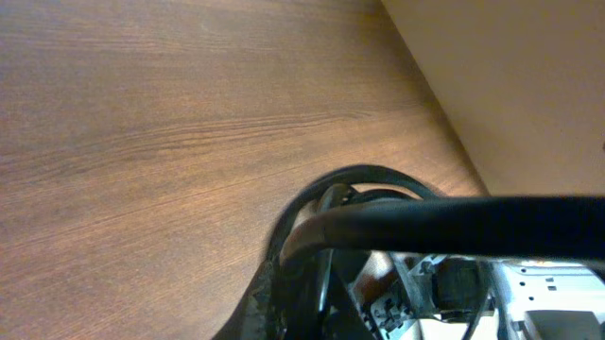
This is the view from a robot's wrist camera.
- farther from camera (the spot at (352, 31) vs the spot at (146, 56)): the spot at (352, 31)
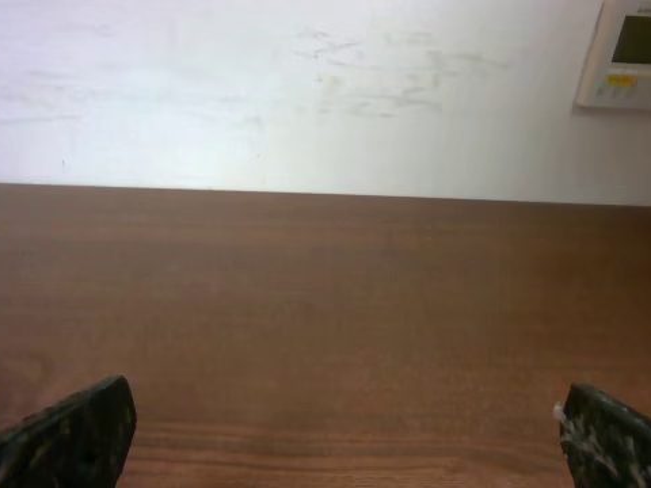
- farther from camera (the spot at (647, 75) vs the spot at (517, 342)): the spot at (647, 75)
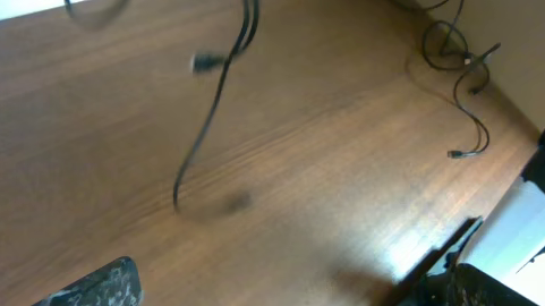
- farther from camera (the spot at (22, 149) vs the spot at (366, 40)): the spot at (366, 40)
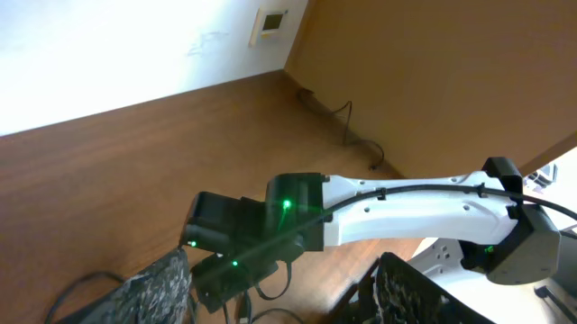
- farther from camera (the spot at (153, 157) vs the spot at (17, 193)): the spot at (153, 157)
